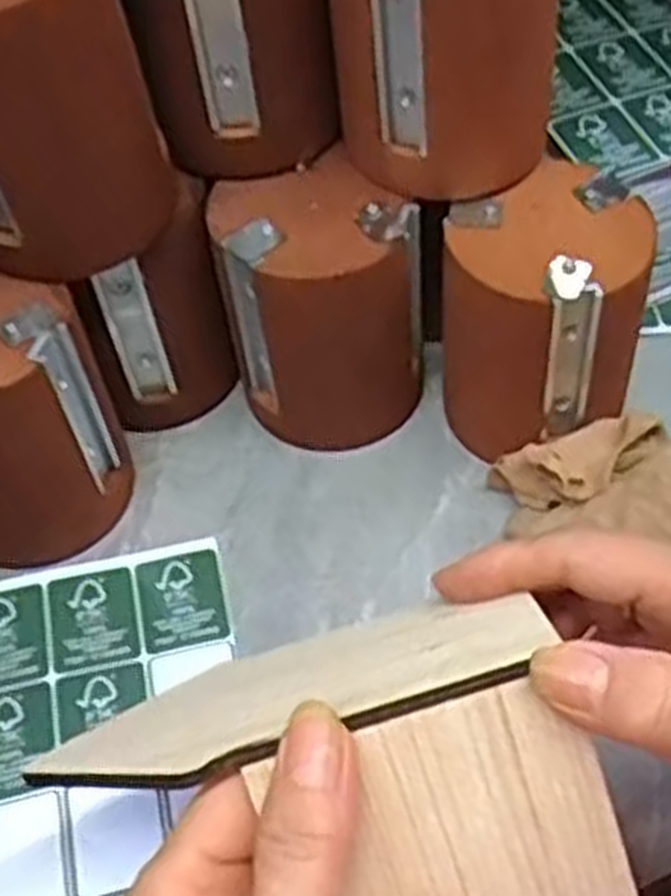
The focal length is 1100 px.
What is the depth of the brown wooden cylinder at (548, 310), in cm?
44.3
